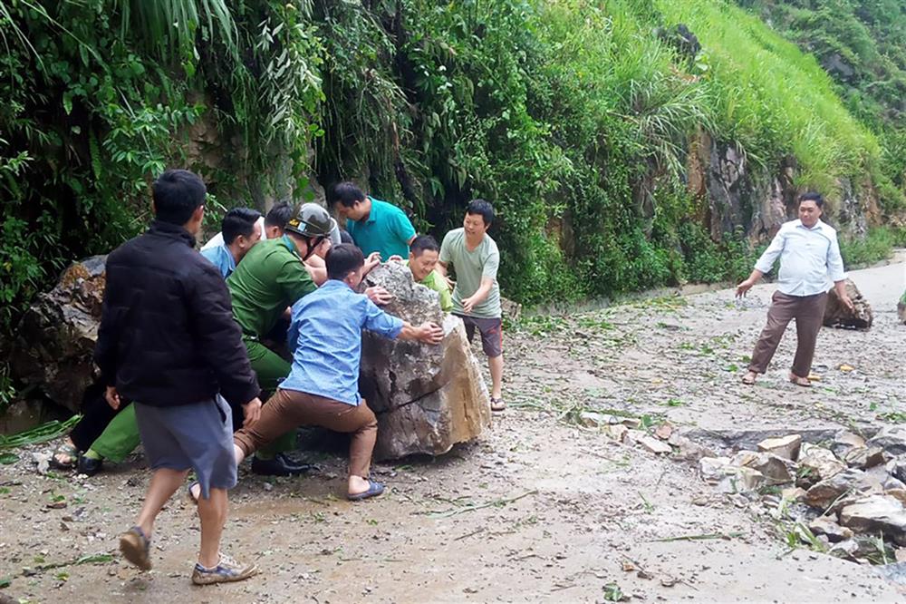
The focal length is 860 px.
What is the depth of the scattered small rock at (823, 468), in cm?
548.8
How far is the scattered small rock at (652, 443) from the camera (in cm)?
584.0
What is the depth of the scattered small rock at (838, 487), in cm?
494.1
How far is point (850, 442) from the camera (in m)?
6.363
